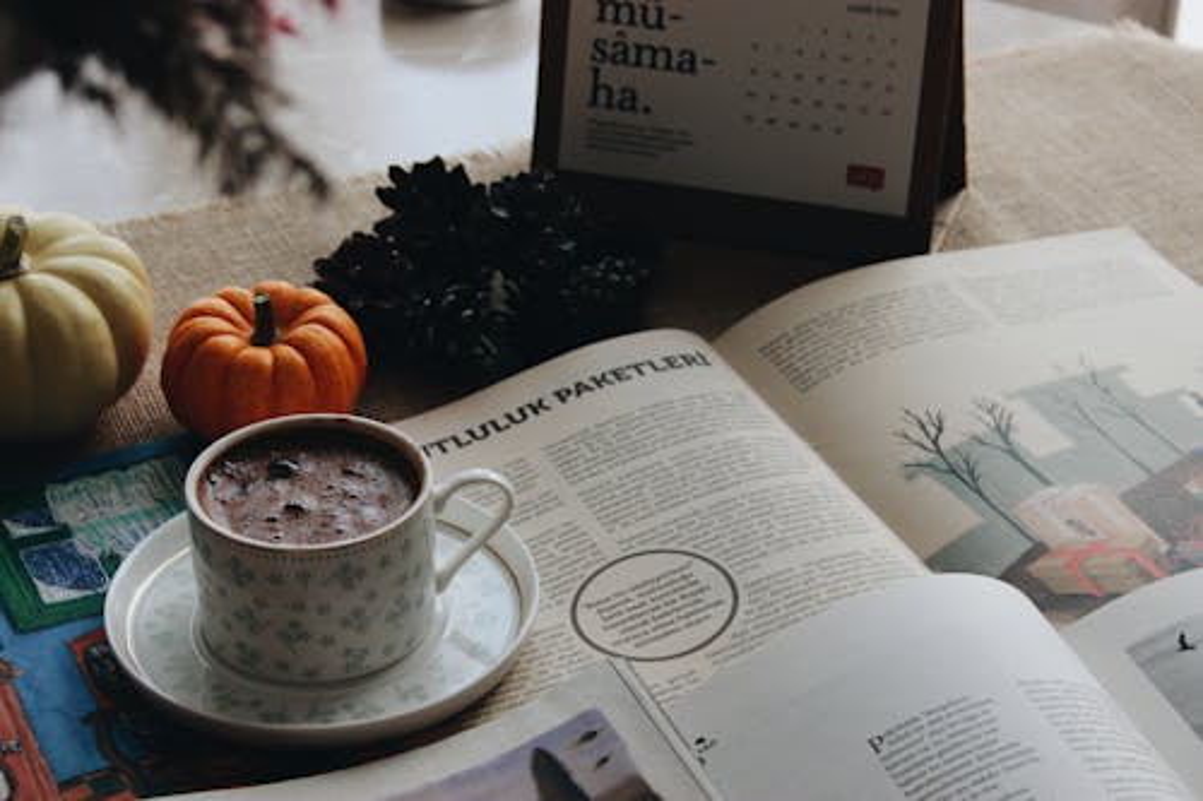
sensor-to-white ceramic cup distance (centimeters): 73.5
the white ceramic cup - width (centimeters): 7.8
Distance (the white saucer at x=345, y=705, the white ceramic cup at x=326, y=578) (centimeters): 4.3
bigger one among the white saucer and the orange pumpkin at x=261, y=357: white saucer
